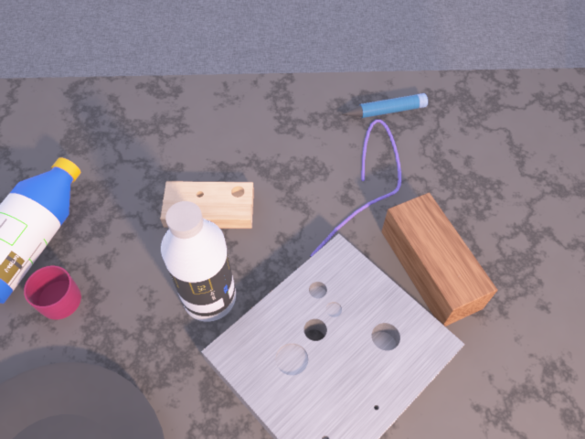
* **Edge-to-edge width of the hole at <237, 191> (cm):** 1.6
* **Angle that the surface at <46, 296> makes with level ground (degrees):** 1
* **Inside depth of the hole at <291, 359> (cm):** 0.5
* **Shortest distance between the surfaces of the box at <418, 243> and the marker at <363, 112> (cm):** 16.0
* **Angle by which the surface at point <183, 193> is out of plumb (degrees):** 90
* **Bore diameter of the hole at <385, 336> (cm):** 2.9
